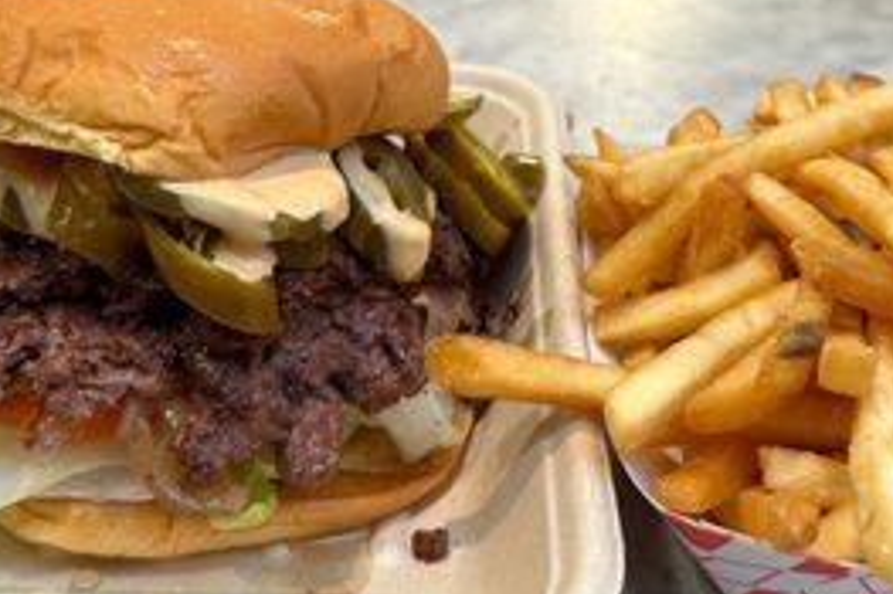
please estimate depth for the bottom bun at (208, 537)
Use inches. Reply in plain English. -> The camera is 14.4 inches from the bottom bun at (208, 537).
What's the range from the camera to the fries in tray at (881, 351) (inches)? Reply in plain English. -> I'd estimate 14.1 inches.
